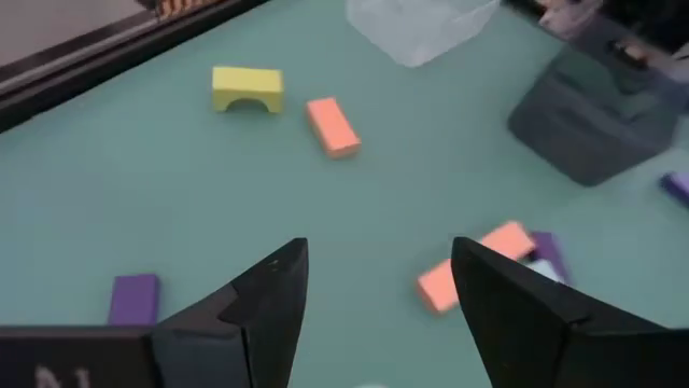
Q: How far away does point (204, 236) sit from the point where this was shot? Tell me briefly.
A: The range from the camera to point (204, 236) is 26.6 centimeters.
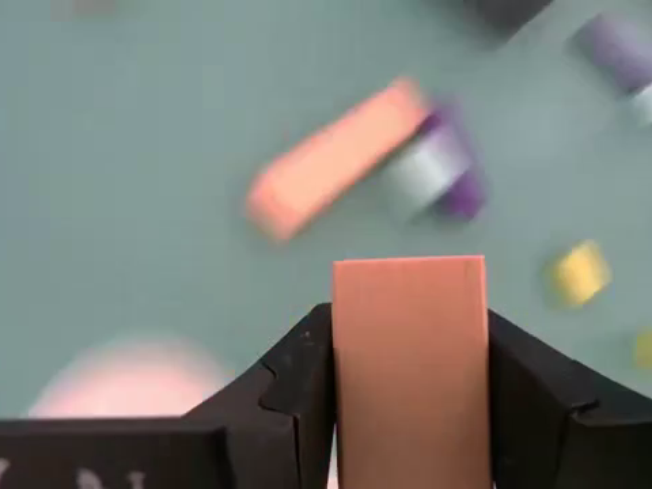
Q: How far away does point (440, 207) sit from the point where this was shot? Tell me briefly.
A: The range from the camera to point (440, 207) is 26.5 centimeters.
